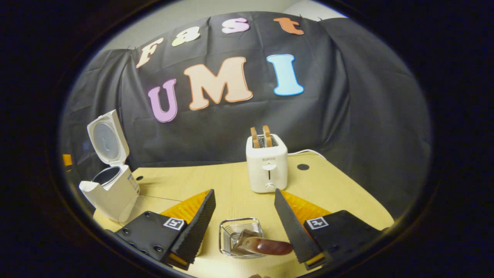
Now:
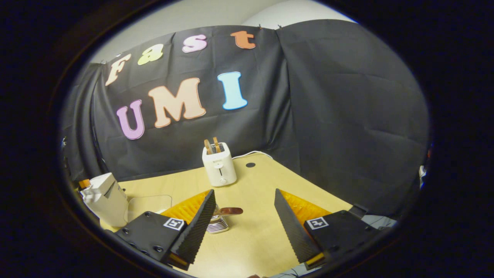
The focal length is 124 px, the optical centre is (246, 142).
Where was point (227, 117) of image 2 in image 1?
[278, 104]
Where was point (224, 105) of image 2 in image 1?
[276, 90]
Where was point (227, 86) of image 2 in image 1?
[278, 68]
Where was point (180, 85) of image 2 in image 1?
[222, 64]
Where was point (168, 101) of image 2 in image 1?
[207, 80]
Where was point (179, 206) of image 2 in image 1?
on the gripper
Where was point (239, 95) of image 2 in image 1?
[293, 79]
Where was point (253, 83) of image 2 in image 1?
[309, 68]
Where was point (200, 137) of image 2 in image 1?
[244, 125]
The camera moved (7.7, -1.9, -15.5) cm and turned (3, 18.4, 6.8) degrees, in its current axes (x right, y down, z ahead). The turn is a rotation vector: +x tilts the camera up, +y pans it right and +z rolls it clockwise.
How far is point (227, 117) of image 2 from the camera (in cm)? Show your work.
Match in image 1: (278, 104)
Lens distortion: too large to triangulate
Estimated depth ≈ 86.8 cm
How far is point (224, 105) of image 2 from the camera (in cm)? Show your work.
Match in image 1: (276, 90)
Lens distortion: too large to triangulate
Estimated depth ≈ 84.0 cm
